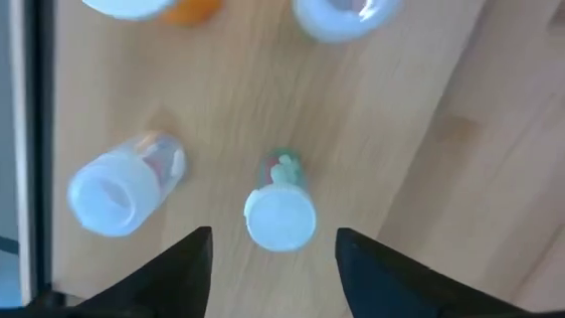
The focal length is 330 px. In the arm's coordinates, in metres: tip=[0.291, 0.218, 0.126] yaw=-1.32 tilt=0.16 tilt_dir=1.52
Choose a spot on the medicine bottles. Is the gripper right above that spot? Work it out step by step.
Medicine bottles: pixel (279, 205)
Going straight down, the gripper lands at: (279, 223)
Error right in the image ≈ 0.000 m
Error up in the image ≈ 0.007 m
Image right, in the arm's axes = (cos(yaw), sin(yaw)) = (cos(-1.32), sin(-1.32)) = (0.248, -0.969)
Image up, in the arm's axes = (-sin(yaw), cos(yaw)) = (0.969, 0.248)
Move = error right × image right + error up × image up = 0.000 × (0.248, -0.969) + 0.007 × (0.969, 0.248) = (0.007, 0.002) m
Goal = tip + move = (0.291, 0.218) + (0.007, 0.002) = (0.298, 0.220) m
Distance to move = √(0.007² + 0.002²) = 0.007 m
Lined up (within 0.02 m)? 0.007 < 0.02, so yes
